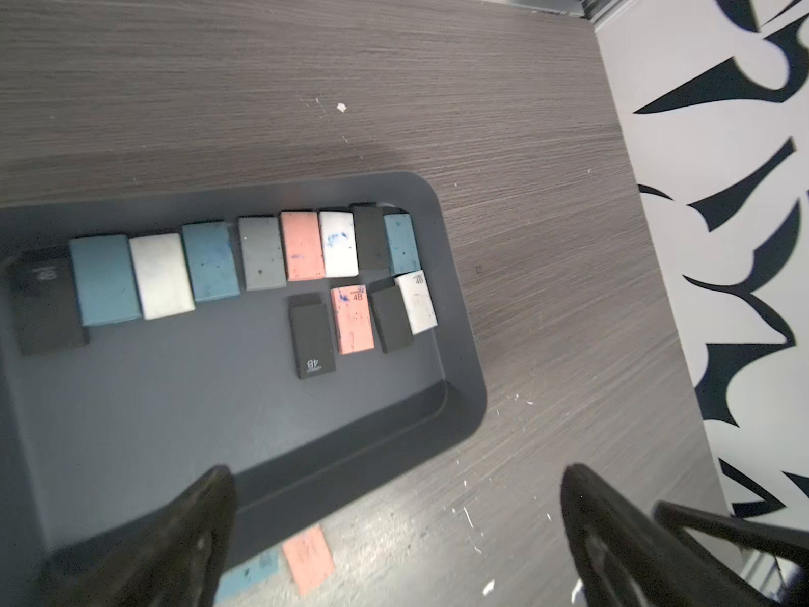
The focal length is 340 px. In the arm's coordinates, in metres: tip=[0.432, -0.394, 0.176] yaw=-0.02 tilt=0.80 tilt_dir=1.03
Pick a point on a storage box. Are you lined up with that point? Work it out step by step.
Storage box: pixel (159, 403)
Going straight down, the gripper lands at: (290, 420)
Gap right in the image ~ -0.074 m
Gap up in the image ~ 0.014 m
Image right, in the arm's axes = (cos(yaw), sin(yaw)) = (cos(-0.02), sin(-0.02)) = (1.000, -0.020)
Image up, in the arm's axes = (-sin(yaw), cos(yaw)) = (0.020, 1.000)
Move = gap right * image right + gap up * image up = -0.074 * (1.000, -0.020) + 0.014 * (0.020, 1.000) = (-0.074, 0.015) m
Goal = tip + move = (0.432, -0.394) + (-0.074, 0.015) = (0.358, -0.379) m
Length of the move = sqrt((-0.074)**2 + 0.015**2) = 0.076 m
Lined up (within 0.02 m)? 0.076 >= 0.02, so no
